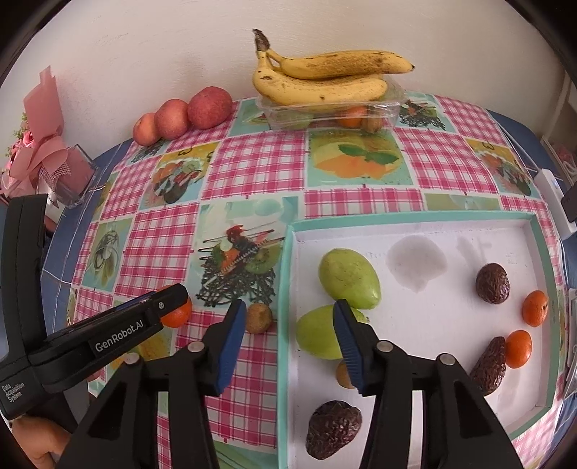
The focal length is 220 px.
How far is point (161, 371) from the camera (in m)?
0.065
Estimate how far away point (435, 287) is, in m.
0.161
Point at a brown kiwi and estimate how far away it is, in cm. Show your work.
Pixel: (259, 318)
Edge pixels: (259, 334), (260, 302)
Apparent span = sqrt((260 - 259)**2 + (334 - 302)**2) = 32 px
Actual span ~ 2.6 cm
Depth = focal length * actual span / apparent span = 220 * 2.6 / 32 = 17.9 cm
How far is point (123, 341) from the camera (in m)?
0.083
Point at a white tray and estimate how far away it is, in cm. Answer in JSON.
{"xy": [415, 231], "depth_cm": 18.2}
